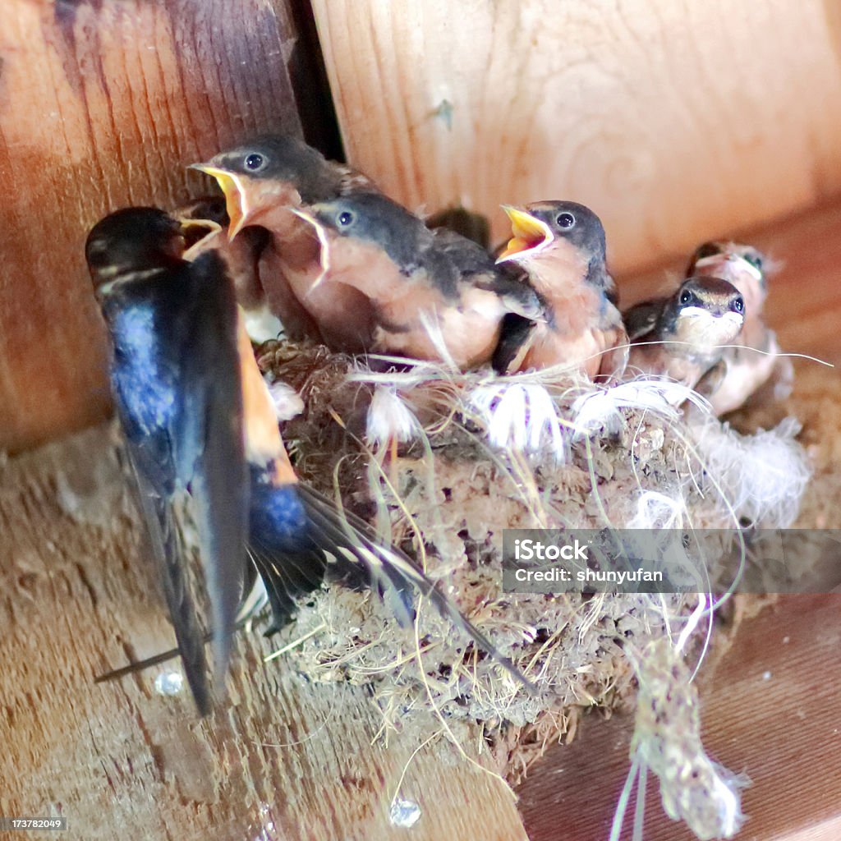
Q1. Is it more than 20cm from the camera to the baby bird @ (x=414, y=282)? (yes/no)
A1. Yes

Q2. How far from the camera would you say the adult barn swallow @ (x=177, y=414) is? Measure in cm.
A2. About 27.6cm

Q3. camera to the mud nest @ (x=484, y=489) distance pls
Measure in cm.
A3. About 30.7cm

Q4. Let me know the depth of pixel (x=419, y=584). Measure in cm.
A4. About 29.3cm

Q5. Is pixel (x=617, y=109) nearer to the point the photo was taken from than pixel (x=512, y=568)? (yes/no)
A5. No

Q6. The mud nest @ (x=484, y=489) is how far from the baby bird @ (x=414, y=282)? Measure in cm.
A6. About 6.4cm

